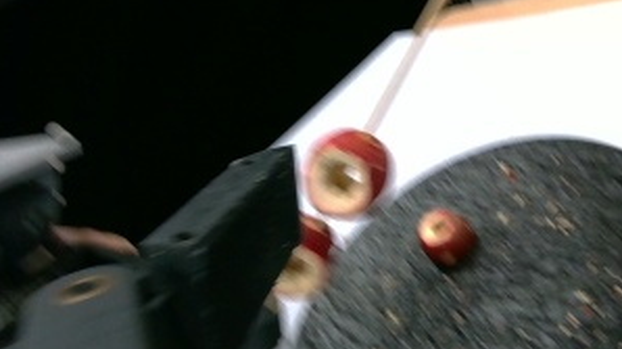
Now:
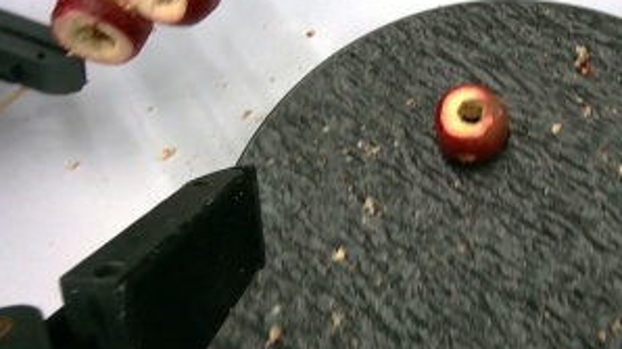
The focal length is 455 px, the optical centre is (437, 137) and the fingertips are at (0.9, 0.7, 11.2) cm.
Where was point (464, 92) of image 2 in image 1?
[434, 218]
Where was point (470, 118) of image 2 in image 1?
[440, 231]
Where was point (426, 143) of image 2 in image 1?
[424, 264]
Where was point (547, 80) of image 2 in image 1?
[491, 194]
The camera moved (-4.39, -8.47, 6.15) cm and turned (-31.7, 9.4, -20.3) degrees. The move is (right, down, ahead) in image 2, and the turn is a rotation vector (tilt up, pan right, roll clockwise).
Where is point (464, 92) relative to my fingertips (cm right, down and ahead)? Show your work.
Match in image 1: (434, 218)
Lens distortion: small
Corrected for the turn = (434, 218) rotated by (31.7, -9.4, 20.3) degrees = (373, -60)
Parallax in y = -60 - 92 = -152 px
Pixels from centre = -60 - 137 = -197 px
Depth = (focal length × move down - pixels from centre × move ahead) / parallax = (455 × (-8.47) - (-197) × 6.15) / (-152) = (-3853.85 - (-1211.55)) / (-152) = -2642.3 / (-152) = 17.4 cm
Right of the camera = (x - centre x) × depth / focal length = (464 - 437) × 17.4 / 455 = 1.0 cm
Down from the camera = (y - centre y) × depth / focal length = (92 - 137) × 17.4 / 455 = -1.7 cm
From the fingertips = (right, down, depth) - fingertips = (1.0, -1.7, 17.4) - (0.9, 0.7, 11.2) = (0.1, -2.4, 6.2) cm
Is that point where the fingertips would close? no
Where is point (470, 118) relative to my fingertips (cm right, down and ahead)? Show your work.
Match in image 1: (440, 231)
Lens distortion: small
Corrected for the turn = (440, 231) rotated by (31.7, -9.4, 20.3) degrees = (375, -44)
Parallax in y = -44 - 118 = -162 px
Pixels from centre = -44 - 137 = -181 px
Depth = (focal length × move down - pixels from centre × move ahead) / parallax = (455 × (-8.47) - (-181) × 6.15) / (-162) = (-3853.85 - (-1113.15)) / (-162) = -2740.7 / (-162) = 16.9 cm
Right of the camera = (x - centre x) × depth / focal length = (470 - 437) × 16.9 / 455 = 1.2 cm
Down from the camera = (y - centre y) × depth / focal length = (118 - 137) × 16.9 / 455 = -0.7 cm
From the fingertips = (right, down, depth) - fingertips = (1.2, -0.7, 16.9) - (0.9, 0.7, 11.2) = (0.3, -1.4, 5.7) cm
Is that point where the fingertips would close? no
